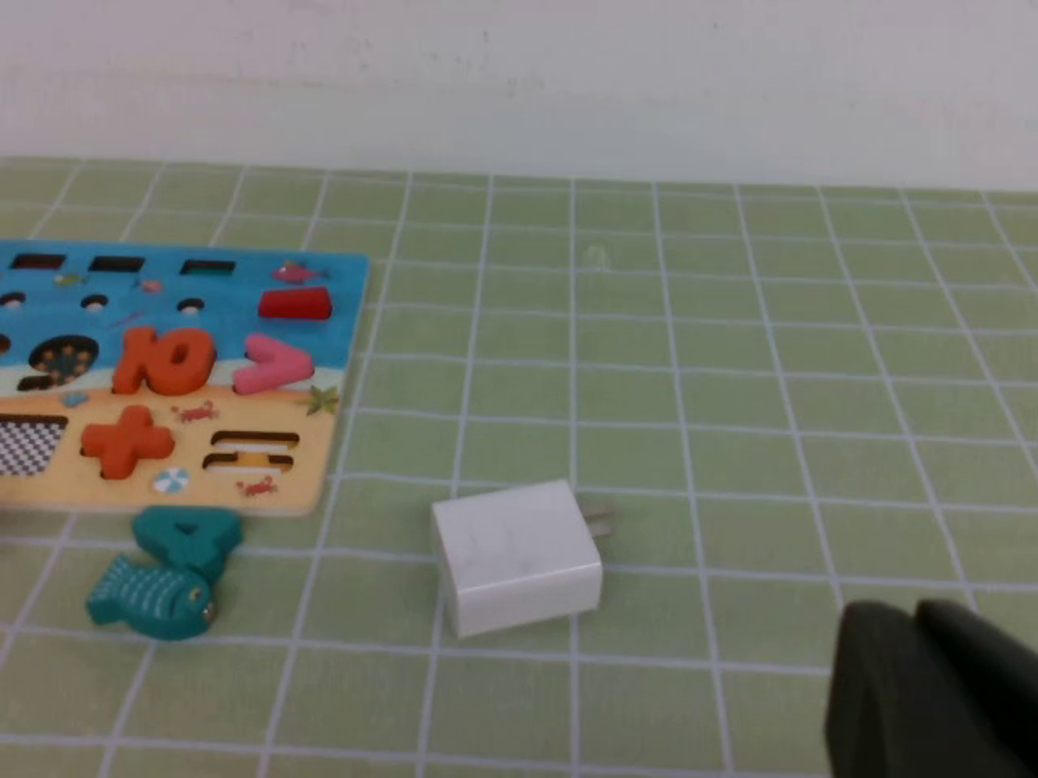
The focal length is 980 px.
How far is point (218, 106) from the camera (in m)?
0.551
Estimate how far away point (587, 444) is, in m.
0.415
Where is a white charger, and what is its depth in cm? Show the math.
Pixel: (516, 556)
Opposite edges: (443, 571), (594, 541)
Apparent size = sqrt((594 - 443)^2 + (571 - 541)^2) = 154 px
Actual size ≈ 5.6 cm
Depth = focal length * actual size / apparent size = 980 * 5.6 / 154 = 35.6 cm
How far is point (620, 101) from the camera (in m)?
0.542
